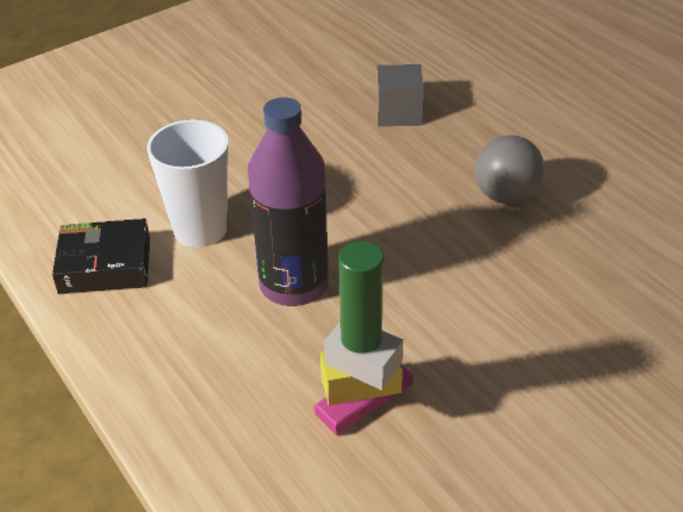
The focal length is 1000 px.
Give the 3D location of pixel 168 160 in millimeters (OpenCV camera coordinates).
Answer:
(-164, -91, 944)

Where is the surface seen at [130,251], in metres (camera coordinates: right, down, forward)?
(-0.196, -0.005, 0.918)

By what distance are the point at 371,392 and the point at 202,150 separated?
303 millimetres

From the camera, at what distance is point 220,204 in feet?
3.070

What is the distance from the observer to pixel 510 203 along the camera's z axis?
3.224 feet

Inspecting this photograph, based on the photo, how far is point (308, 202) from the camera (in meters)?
0.825

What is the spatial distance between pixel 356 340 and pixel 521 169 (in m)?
0.294

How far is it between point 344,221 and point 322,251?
0.113 meters

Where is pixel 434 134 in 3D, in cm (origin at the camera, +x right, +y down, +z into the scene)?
(10.0, -13.0, 108.6)

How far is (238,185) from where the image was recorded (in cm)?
102.9

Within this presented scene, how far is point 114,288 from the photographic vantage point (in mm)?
918

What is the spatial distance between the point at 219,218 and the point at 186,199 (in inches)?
1.86

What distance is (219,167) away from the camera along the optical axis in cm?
90.1

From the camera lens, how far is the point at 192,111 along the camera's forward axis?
3.701 ft

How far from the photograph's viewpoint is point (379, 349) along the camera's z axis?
76.4 centimetres

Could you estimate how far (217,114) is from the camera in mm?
1123
